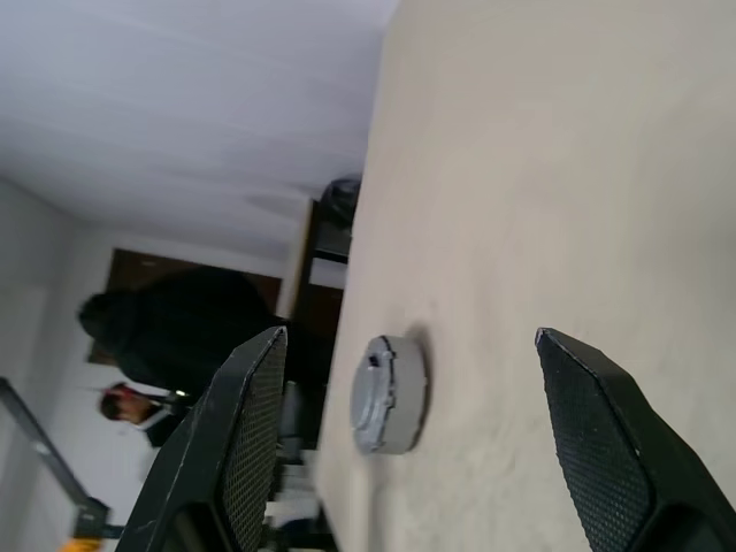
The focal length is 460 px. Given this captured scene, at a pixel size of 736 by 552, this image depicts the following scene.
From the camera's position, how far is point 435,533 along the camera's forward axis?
28.8 centimetres

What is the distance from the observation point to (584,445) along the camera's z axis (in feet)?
0.270

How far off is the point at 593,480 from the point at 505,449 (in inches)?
6.49

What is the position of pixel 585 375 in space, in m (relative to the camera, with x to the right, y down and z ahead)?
(0.040, 0.018, 0.081)

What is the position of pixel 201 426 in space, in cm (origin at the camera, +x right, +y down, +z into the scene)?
(-2.6, 2.4, 7.2)

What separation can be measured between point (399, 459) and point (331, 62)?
2.358 feet

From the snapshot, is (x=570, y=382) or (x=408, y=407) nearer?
(x=570, y=382)

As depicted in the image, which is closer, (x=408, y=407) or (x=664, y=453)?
(x=664, y=453)

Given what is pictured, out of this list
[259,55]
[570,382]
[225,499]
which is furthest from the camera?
[259,55]

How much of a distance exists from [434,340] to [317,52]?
2.192 feet

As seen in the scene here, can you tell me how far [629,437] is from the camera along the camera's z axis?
2.73 inches

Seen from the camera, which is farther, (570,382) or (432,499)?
(432,499)

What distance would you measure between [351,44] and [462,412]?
706mm

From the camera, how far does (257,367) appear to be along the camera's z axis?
0.281ft

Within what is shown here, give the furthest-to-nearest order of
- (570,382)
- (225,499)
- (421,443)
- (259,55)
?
1. (259,55)
2. (421,443)
3. (570,382)
4. (225,499)

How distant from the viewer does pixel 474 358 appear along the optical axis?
0.915ft

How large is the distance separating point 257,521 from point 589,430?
61 mm

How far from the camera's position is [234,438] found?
0.070 metres

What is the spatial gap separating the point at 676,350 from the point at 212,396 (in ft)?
0.472

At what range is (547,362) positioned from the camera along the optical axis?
100 millimetres

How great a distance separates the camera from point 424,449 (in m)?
0.325

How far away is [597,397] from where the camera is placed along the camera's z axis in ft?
0.253

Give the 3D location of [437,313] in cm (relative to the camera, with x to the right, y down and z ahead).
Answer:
(5.6, 2.8, 34.4)
